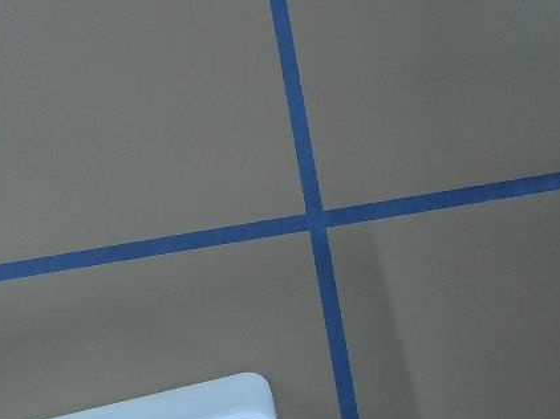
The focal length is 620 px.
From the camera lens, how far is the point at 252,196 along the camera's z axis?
1.198ft

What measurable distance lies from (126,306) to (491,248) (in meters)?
0.21

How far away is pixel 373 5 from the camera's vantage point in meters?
0.36

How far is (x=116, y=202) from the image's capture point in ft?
1.20

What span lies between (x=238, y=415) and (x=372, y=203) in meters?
0.15

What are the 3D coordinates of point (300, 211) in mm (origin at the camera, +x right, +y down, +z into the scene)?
(12, 1, 365)

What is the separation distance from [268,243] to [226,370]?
0.257 feet

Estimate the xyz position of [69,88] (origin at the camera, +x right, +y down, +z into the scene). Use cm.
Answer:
(-12.7, -7.3, 36.4)

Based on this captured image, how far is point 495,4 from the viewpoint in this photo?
1.198ft

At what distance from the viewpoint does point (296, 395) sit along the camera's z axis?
366 mm

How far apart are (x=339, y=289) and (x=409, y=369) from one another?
2.37 inches

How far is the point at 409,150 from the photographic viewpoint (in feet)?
1.20

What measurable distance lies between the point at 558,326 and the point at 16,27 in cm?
36.5

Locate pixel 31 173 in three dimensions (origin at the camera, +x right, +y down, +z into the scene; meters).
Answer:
(-0.150, -0.022, 0.364)

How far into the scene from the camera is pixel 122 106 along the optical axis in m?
0.36

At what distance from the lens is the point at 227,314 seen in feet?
1.20

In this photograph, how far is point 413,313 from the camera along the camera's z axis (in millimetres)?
366

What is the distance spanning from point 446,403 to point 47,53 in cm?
31.3
